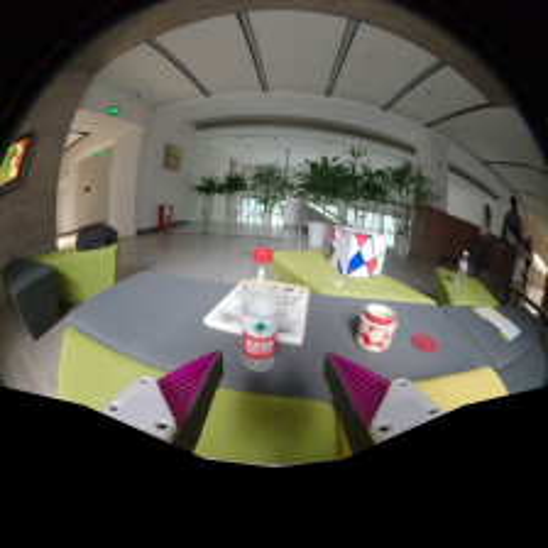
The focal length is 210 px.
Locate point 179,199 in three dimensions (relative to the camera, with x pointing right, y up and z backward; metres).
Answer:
(-2.555, 1.993, -5.147)

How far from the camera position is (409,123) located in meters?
2.964

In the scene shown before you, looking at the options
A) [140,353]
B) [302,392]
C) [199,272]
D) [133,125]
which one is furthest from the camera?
[133,125]

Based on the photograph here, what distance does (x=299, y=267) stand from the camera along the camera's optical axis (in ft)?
3.418

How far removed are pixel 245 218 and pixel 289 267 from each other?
5715 millimetres

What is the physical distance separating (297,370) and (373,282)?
673 millimetres

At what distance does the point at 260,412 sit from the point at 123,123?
472.0 cm

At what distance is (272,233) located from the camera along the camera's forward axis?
4.703 meters

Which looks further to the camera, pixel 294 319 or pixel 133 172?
pixel 133 172

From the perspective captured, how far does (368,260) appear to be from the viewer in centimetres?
94.3

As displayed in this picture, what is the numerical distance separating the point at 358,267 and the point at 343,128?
17.628ft

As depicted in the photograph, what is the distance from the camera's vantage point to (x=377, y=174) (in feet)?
10.858

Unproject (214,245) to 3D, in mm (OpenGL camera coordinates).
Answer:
(-938, 424, -3226)

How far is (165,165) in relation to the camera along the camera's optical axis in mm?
4078

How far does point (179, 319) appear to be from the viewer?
517mm

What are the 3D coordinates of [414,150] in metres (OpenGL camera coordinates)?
(4.042, 3.535, -4.342)

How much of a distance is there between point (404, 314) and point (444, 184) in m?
4.632

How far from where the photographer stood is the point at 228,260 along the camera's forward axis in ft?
8.328

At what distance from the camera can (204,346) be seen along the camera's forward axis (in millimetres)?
430

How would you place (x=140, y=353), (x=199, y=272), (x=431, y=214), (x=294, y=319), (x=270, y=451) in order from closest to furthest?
(x=270, y=451)
(x=140, y=353)
(x=294, y=319)
(x=199, y=272)
(x=431, y=214)

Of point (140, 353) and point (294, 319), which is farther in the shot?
point (294, 319)

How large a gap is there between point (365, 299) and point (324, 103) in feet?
14.451
